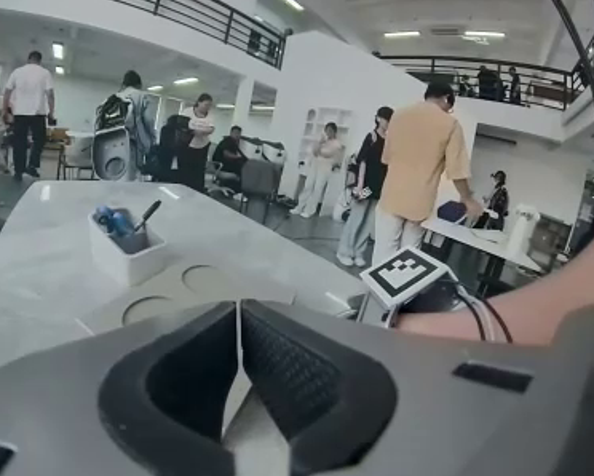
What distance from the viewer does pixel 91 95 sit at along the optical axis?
14.003ft

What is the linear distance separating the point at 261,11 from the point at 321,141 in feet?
16.75

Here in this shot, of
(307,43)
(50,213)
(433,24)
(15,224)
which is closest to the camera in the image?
(15,224)

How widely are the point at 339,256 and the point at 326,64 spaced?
11.352 ft

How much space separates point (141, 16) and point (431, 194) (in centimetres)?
427.5

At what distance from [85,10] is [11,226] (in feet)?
12.48

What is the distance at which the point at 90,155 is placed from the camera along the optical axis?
191.0cm

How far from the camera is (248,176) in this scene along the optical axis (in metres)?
2.64

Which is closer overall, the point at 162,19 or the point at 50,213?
the point at 50,213

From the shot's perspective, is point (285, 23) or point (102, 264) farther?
point (285, 23)

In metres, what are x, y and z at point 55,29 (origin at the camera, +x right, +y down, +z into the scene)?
(-3.776, -3.246, 1.590)

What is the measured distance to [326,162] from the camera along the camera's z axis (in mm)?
3631

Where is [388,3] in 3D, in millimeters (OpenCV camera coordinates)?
(3000, -5985, 4674)

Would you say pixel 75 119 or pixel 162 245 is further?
pixel 75 119

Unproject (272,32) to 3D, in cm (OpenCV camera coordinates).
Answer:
(-29.5, -451.5, 412.0)

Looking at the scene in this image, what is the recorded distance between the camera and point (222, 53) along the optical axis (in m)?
3.36

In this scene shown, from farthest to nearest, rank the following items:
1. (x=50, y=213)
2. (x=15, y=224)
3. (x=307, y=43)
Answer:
(x=307, y=43)
(x=50, y=213)
(x=15, y=224)

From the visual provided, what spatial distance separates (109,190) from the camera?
0.69 meters

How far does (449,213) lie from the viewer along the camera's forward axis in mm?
3236

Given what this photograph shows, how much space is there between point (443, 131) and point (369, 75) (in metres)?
2.78

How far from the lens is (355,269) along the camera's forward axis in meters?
2.46

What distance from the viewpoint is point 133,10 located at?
1.90 m

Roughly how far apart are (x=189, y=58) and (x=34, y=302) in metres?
4.50
